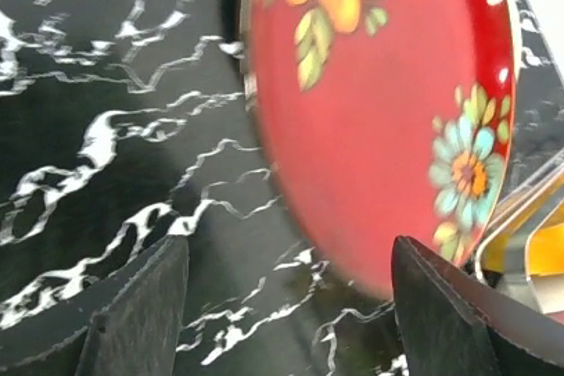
[request] Please say distance from gripper finger tip until the red floral plate near [376, 15]. I need it in cm. Leave out the unit.
[reply] 9.0
[request] How far must I push the gripper forward so the fingertips line up with the flower near [464, 171], in cm? Leave out the unit.
[reply] 5.8
[request] left or right to line up w/ the flower near [464, 171]?
[reply] right
